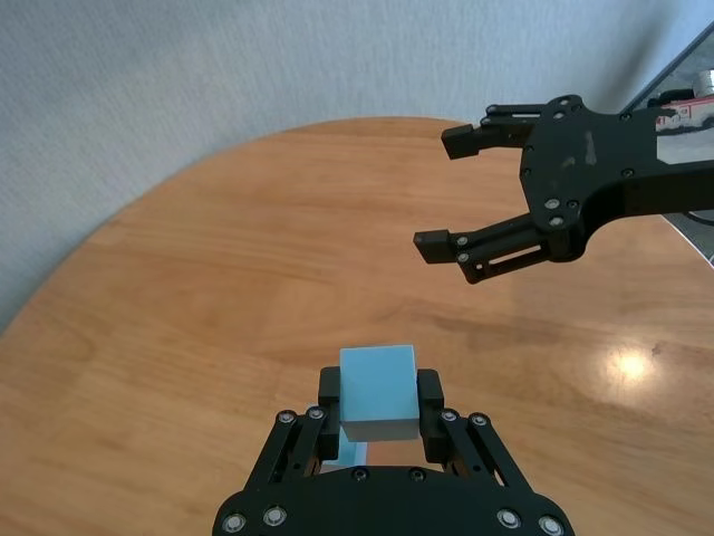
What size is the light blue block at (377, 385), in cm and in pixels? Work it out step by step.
Physical span ≈ 3.6 cm
Edge pixels: (375, 346), (381, 440)
Apparent span = sqrt((381 - 375)^2 + (440 - 346)^2) = 94 px
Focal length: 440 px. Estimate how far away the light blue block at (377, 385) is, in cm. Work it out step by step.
Depth = focal length * physical span / apparent span = 440 * 3.6 / 94 = 16.9 cm
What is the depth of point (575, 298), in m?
0.316
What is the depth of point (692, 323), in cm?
29.0
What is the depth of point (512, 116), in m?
0.245
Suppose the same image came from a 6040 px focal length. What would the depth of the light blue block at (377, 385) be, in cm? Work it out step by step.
Depth = focal length * physical span / apparent span = 6040 * 3.6 / 94 = 231.3 cm
